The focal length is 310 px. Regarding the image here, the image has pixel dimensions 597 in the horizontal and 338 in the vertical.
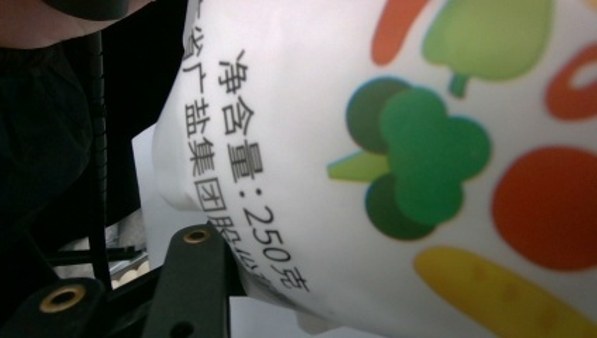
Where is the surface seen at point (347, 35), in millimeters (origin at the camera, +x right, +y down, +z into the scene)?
(8, -22, 50)

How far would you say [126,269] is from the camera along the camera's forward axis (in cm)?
114.8

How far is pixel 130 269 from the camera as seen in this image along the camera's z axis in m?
1.147

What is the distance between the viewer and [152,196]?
260 mm

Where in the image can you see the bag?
(394,141)

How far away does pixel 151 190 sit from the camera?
0.268 m

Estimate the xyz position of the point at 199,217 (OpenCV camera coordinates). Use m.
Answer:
(-0.072, 0.036, 0.222)

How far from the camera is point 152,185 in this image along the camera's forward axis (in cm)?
27.2

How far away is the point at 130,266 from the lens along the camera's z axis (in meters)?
1.154

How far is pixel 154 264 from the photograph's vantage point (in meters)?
0.210

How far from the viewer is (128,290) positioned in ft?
0.248
